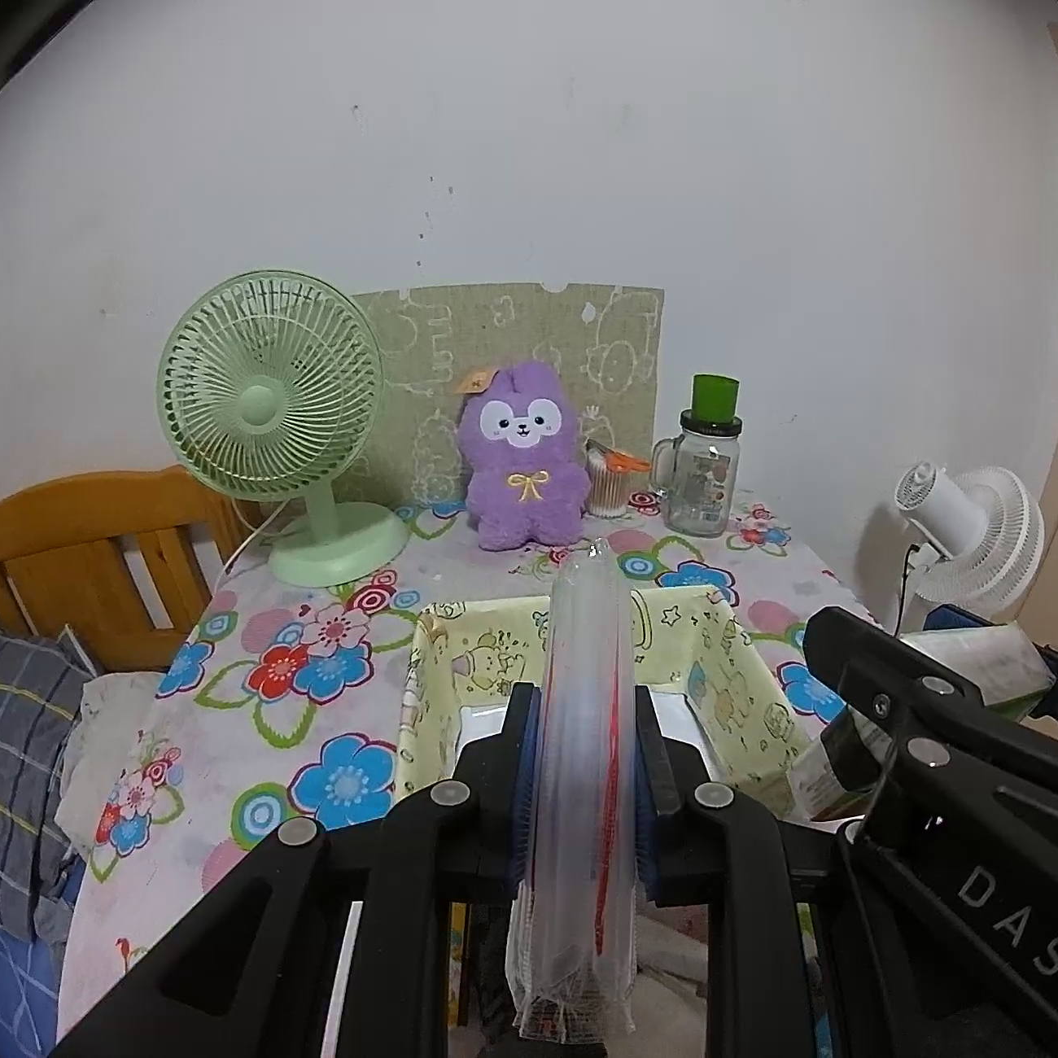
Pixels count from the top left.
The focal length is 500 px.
If this photo were mirrored by mistake, on which side of the green desk fan would the green lid appear, left or right?
left
Moving at the same steady speed straight from the camera, which could the gripper reach last, the purple plush toy or the green desk fan?
the purple plush toy
Using a heat-style depth colormap where near is light and far is dark, would the green desk fan or the green lid be the lighter patch? Answer the green lid or the green desk fan.
the green desk fan
Which direction, as seen by the camera, would carry the green lid away from the purple plush toy rather than toward it: left or right?
right
Does the green desk fan sit sideways between the purple plush toy and the image's left edge?
yes
